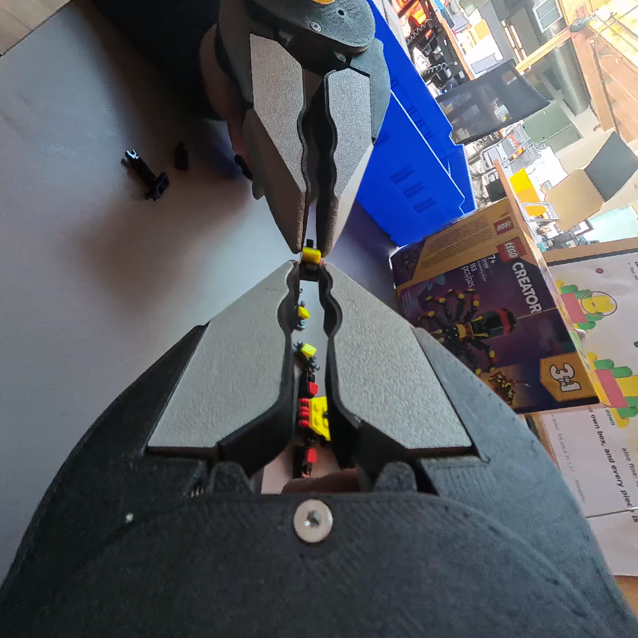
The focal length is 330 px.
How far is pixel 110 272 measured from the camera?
0.535 ft

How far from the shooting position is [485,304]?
0.315m

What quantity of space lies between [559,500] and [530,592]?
0.019 metres

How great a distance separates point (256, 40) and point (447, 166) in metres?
0.429

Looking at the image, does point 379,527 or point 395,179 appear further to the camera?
point 395,179

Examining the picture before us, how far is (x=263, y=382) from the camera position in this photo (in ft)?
0.259

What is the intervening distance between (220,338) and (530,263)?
0.301m

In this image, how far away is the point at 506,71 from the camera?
140.6 centimetres

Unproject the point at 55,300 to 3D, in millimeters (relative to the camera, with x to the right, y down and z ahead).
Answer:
(-118, -9, 142)

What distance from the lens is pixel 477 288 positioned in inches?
12.68

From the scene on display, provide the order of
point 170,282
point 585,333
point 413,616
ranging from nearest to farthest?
point 413,616
point 170,282
point 585,333

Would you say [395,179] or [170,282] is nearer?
[170,282]

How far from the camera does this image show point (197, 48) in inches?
8.23

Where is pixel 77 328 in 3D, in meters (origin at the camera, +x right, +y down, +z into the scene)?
(-0.110, 0.003, 0.146)

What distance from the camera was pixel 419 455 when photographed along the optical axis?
2.60 inches

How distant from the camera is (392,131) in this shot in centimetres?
31.9

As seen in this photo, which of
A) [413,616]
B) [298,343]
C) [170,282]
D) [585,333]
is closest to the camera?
[413,616]

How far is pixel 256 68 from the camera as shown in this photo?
0.449ft

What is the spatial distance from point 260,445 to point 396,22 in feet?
6.271

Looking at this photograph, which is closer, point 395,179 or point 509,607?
point 509,607

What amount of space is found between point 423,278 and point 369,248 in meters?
0.070

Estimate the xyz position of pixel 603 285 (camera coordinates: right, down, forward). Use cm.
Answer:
(30.8, -3.9, 36.3)
